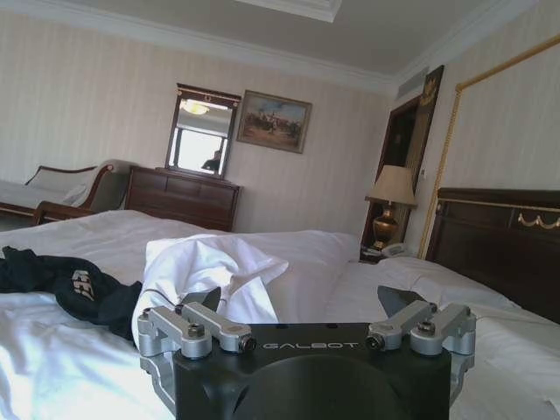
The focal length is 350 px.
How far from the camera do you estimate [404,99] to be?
142.74 inches

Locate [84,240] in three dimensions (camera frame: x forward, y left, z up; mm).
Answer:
(1322, 755, -99)

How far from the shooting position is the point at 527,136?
5.766ft

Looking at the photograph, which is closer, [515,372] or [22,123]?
[515,372]

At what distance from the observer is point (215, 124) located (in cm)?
390.0

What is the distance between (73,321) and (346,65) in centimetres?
388.3

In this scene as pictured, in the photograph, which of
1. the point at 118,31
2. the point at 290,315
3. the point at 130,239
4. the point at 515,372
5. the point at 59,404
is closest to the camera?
the point at 59,404

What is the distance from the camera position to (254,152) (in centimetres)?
398.6

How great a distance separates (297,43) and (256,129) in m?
0.99

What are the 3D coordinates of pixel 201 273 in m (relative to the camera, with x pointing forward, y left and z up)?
(0.695, 0.159, -0.119)

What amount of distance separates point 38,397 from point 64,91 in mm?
4204

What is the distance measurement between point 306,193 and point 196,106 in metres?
1.59

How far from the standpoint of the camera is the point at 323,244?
58.10 inches

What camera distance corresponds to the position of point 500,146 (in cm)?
195.1

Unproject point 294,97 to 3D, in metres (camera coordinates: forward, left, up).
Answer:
(3.941, -0.155, 1.335)

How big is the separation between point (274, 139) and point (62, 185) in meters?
2.40

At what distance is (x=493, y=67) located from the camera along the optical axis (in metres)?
2.15

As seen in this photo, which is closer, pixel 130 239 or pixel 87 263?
pixel 87 263

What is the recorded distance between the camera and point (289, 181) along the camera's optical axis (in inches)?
158.89

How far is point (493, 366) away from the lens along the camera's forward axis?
38.74 inches

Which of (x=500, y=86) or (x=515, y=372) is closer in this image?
(x=515, y=372)

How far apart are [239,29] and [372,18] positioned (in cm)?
137.6

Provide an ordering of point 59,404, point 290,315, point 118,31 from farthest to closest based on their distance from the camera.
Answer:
point 118,31, point 290,315, point 59,404
